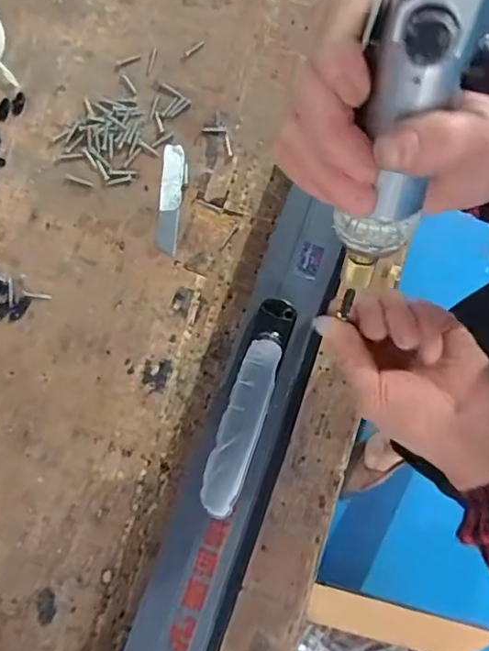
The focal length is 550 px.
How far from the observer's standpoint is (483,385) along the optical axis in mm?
331

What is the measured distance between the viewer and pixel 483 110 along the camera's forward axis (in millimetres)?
210

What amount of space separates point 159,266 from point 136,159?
103 millimetres

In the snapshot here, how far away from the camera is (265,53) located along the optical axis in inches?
20.16

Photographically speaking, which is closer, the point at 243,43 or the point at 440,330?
the point at 440,330

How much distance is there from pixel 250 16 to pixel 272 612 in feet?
1.76

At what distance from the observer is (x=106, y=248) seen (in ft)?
1.62

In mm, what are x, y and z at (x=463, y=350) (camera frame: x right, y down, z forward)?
(137, 15, 345)

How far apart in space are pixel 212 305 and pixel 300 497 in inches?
7.08

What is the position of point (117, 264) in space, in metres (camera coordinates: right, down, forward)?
(-0.114, -0.056, 0.494)

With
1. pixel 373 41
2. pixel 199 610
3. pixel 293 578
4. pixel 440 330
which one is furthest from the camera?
pixel 293 578

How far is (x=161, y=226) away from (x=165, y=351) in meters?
0.11

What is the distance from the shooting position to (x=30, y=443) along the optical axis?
18.78 inches

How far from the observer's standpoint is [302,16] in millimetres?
518

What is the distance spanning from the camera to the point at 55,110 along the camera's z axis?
0.50 meters

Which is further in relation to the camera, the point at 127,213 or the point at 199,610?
the point at 127,213

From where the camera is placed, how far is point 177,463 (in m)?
0.48

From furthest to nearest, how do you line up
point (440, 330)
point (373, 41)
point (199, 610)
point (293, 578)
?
1. point (293, 578)
2. point (199, 610)
3. point (440, 330)
4. point (373, 41)

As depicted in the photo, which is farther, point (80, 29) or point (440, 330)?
point (80, 29)

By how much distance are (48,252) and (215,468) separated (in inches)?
10.19

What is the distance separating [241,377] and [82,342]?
0.19 metres

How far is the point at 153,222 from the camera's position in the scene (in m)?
0.50

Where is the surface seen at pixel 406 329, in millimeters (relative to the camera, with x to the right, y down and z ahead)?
(100, 2, 340)
